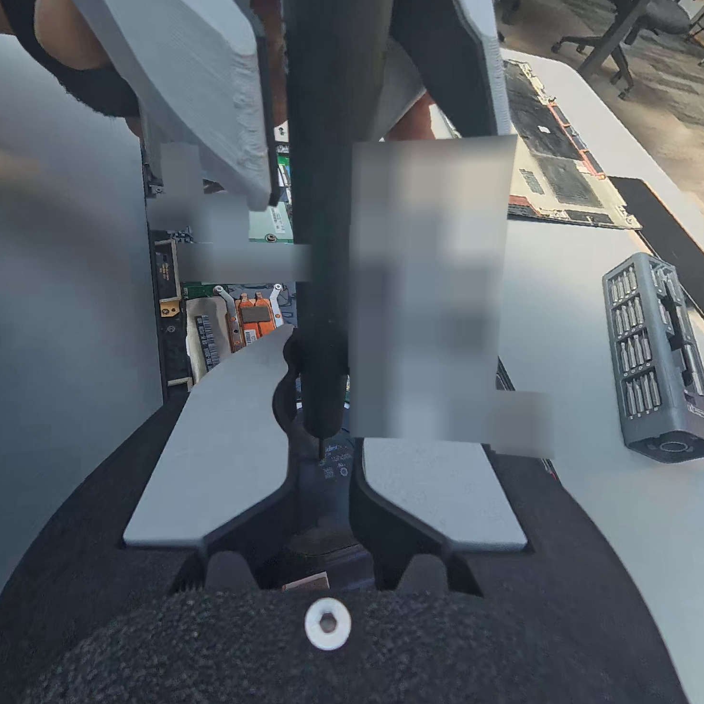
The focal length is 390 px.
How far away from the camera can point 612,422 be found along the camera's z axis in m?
0.290

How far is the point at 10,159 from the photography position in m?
0.225

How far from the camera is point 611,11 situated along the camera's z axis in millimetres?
4477

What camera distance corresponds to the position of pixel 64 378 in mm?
178

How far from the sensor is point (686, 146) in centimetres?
310.2

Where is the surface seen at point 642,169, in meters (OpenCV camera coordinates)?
(0.376, -0.238, 0.535)

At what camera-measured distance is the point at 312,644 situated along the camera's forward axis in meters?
0.047

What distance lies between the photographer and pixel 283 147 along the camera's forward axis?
296 mm

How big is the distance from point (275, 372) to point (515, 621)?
71 millimetres

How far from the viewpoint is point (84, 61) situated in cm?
8.9

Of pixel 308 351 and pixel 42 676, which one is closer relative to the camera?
pixel 42 676

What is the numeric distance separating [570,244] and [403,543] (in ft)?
1.315

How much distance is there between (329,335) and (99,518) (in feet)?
0.216

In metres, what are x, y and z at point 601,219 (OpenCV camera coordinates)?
(0.262, -0.140, 0.431)

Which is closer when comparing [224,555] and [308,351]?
[224,555]

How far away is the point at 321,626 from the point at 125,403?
17.0cm

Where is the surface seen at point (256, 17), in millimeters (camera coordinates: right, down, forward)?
(-15, -52, 60)

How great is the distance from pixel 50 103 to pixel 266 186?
1.021 ft

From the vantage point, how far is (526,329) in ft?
1.012

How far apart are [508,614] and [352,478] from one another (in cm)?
3.3
